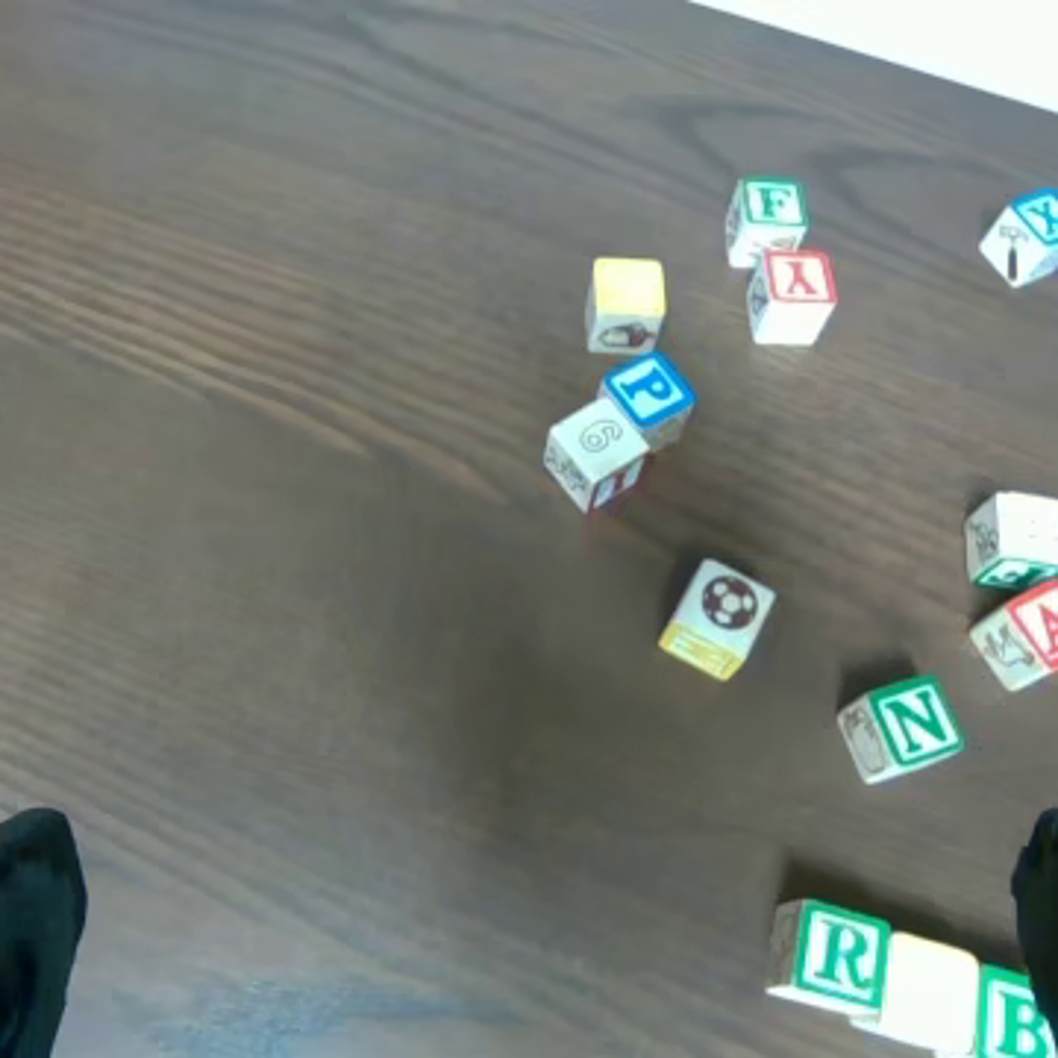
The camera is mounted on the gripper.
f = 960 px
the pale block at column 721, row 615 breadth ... 0.03 m.
